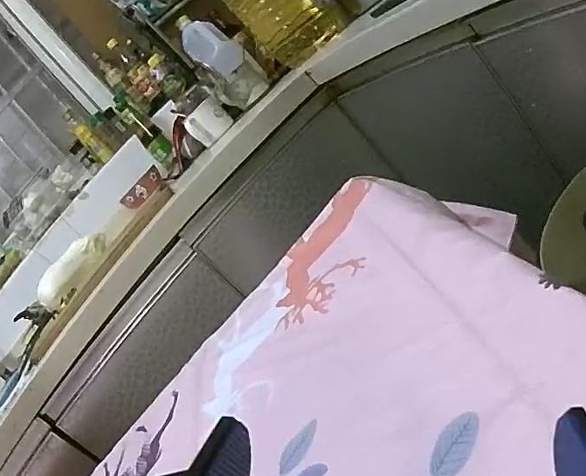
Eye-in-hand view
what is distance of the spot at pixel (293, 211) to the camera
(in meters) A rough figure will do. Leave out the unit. 0.95
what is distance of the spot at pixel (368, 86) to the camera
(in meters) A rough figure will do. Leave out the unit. 0.87
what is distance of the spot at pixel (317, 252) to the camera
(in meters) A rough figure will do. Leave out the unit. 0.57
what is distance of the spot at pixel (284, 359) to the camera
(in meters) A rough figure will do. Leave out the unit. 0.46
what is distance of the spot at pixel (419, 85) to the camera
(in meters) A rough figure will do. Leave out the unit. 0.76
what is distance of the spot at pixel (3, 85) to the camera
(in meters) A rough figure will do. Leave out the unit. 1.42
